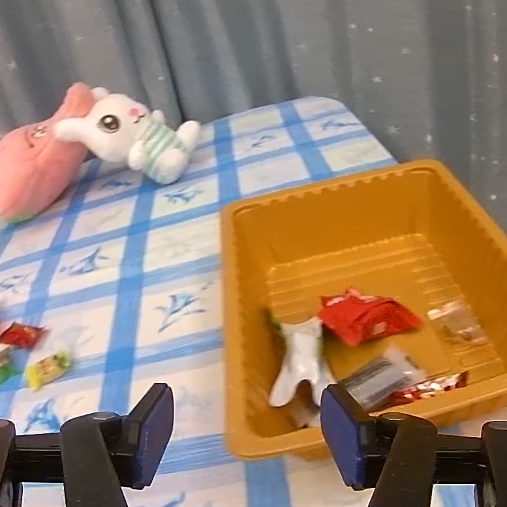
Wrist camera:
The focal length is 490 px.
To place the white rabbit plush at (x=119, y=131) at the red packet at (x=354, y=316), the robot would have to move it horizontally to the right in the image.
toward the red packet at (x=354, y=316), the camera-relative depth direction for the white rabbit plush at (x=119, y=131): closer
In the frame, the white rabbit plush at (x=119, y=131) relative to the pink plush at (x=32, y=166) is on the right.
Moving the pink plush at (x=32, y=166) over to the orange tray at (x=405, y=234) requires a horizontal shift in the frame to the right.
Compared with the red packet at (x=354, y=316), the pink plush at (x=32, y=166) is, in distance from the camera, farther.
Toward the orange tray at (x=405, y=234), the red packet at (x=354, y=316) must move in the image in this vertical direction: up.
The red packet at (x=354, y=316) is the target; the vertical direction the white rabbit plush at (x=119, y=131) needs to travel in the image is down.
